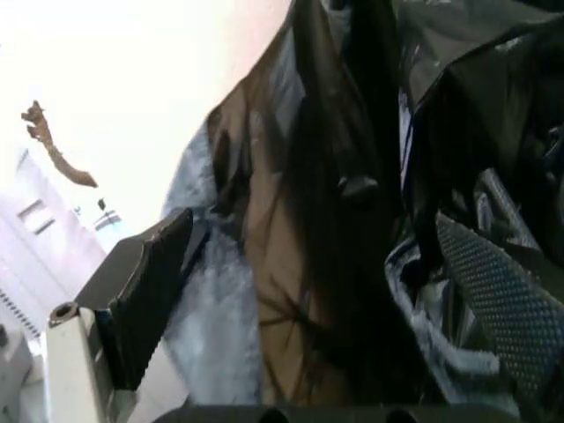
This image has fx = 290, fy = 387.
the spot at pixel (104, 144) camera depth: 529 millimeters
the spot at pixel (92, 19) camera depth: 404 millimeters
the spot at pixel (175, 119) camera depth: 421 millimeters
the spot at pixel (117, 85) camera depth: 442 millimeters
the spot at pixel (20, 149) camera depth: 977 millimeters
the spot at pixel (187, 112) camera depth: 404 millimeters
